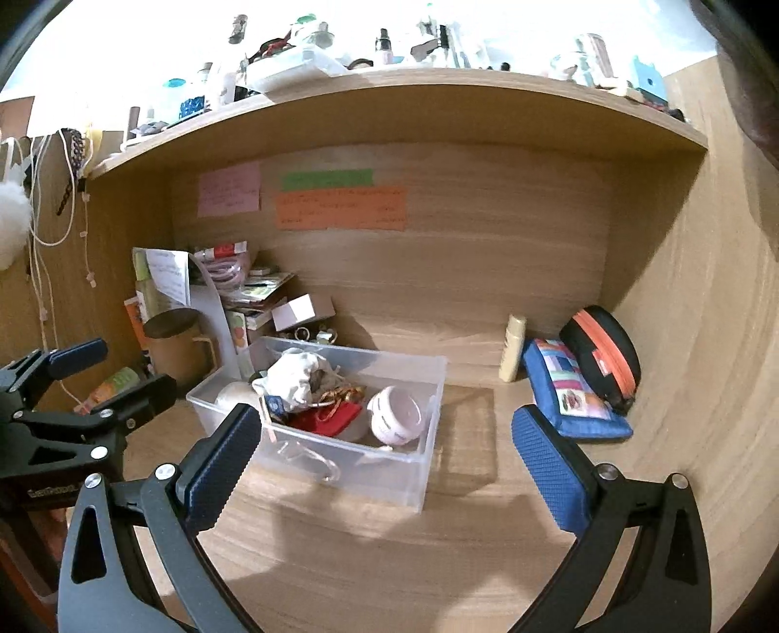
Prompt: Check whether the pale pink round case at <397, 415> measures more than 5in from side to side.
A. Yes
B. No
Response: B

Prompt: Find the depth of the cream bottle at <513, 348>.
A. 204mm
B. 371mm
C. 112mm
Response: B

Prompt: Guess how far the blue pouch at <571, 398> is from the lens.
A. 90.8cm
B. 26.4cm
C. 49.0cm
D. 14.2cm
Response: B

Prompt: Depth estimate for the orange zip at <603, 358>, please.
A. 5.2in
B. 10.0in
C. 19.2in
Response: B

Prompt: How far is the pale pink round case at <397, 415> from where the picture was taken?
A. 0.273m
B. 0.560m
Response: A

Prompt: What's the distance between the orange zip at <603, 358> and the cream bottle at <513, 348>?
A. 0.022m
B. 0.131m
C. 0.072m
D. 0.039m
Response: B

